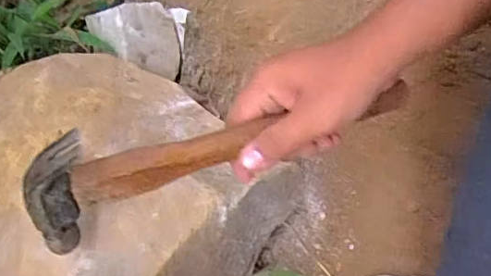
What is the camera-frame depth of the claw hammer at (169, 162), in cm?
38.2
